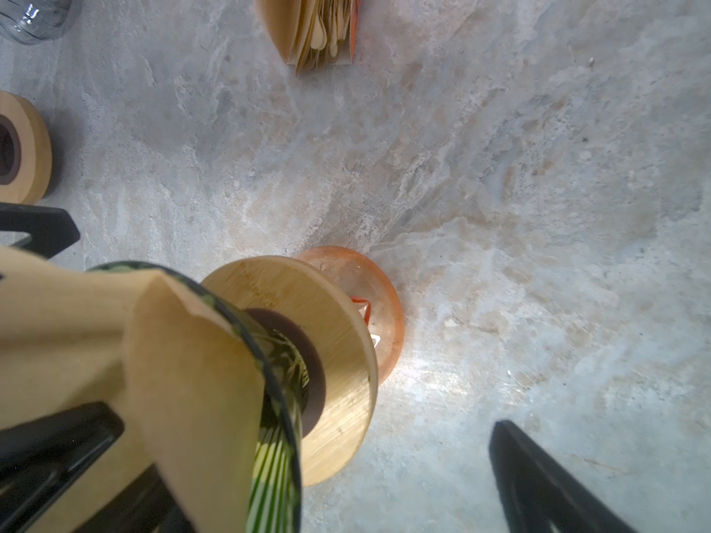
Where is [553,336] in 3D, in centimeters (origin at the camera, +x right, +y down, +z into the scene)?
(12.5, 4.2, 18.8)

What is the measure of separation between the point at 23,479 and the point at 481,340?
0.686 feet

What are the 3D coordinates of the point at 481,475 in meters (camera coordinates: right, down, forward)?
(0.089, 0.138, 0.210)

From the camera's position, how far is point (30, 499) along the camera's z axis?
0.238 feet

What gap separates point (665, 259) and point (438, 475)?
7.62 inches

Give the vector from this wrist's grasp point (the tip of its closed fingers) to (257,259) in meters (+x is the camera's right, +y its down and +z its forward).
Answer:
(-0.041, -0.053, 0.033)

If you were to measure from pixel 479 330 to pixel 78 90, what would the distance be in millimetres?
404

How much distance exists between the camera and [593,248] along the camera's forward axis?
0.177 metres

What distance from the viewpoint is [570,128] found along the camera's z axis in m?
0.173

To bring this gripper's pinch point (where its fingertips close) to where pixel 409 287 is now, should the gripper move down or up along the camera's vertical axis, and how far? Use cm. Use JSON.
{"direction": "up", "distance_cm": 3.6}

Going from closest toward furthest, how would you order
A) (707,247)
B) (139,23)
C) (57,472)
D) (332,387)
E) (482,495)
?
(57,472), (332,387), (707,247), (482,495), (139,23)

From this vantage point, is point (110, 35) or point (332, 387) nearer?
point (332, 387)

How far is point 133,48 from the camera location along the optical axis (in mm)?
258

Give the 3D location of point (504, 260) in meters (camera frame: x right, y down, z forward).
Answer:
(0.096, -0.003, 0.191)

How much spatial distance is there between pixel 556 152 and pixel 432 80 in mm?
87

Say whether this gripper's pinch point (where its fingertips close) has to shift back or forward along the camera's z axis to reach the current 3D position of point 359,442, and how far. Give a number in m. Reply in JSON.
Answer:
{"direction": "forward", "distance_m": 0.028}

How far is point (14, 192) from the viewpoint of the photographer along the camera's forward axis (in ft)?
0.927

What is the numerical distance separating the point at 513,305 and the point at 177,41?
1.052ft

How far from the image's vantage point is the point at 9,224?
4.64 inches

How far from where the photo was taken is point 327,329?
12.1cm

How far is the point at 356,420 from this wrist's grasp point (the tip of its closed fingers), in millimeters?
29

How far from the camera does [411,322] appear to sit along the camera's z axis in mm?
213

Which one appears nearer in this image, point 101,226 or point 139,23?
point 139,23

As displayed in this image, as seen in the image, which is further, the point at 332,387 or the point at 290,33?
the point at 290,33

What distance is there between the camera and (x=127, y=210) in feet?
0.916

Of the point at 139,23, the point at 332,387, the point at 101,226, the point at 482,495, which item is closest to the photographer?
the point at 332,387

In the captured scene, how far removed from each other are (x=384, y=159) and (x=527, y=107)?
0.297 ft
